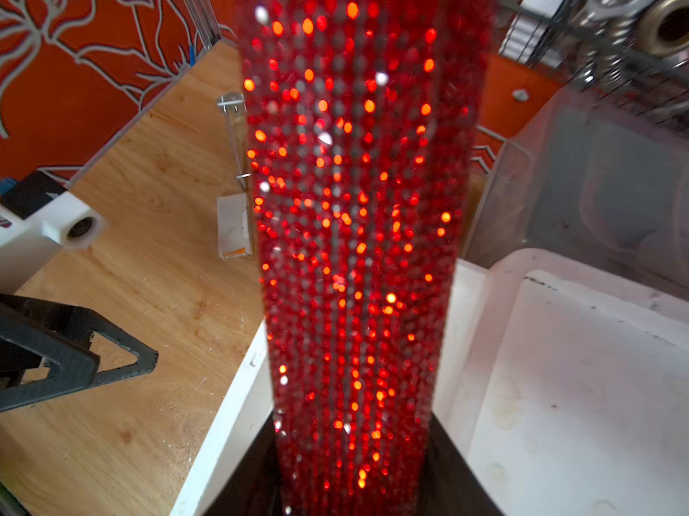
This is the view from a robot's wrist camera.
1. Is the spot at pixel (106, 428) more than 60 centimeters from where the picture was taken?
No.
2. Quick check: how far is the spot at pixel (237, 318) from the spot at pixel (192, 420)? Roughly is fine. Use a full sentence.
As the crow flies, the spot at pixel (237, 318) to the spot at pixel (192, 420) is 13 centimeters.
3. Which object lies further away from the lens, the spot at pixel (192, 420) or the spot at pixel (558, 150)? Use a full sentence.
Comparing how far the spot at pixel (192, 420) and the spot at pixel (558, 150) are from the camera, the farther is the spot at pixel (192, 420).
4. From the camera, how far is the spot at pixel (237, 318)? Roughly is fine. Use a full sentence.
The distance from the camera to the spot at pixel (237, 318) comes out to 43 centimeters.
5. closest to cam between the spot at pixel (220, 333) and the spot at pixel (666, 254)? Use a full sentence.
Comparing how far the spot at pixel (220, 333) and the spot at pixel (666, 254) are from the camera, the nearer is the spot at pixel (666, 254).
